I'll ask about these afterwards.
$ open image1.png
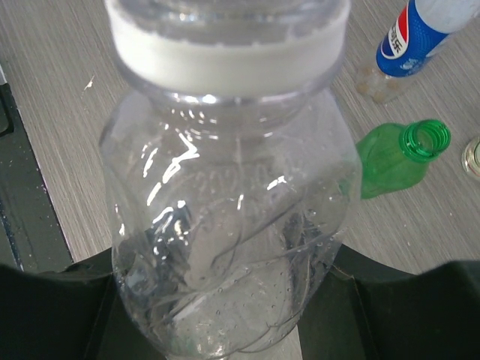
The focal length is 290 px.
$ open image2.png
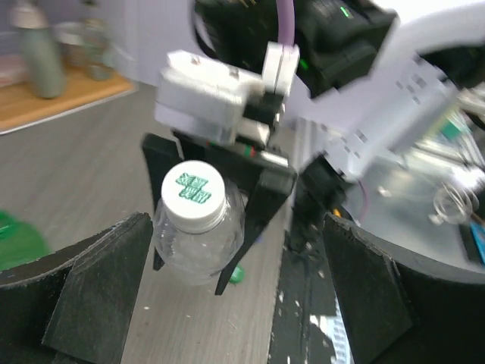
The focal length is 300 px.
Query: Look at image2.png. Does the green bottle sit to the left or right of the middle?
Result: left
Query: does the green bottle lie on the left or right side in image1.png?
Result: right
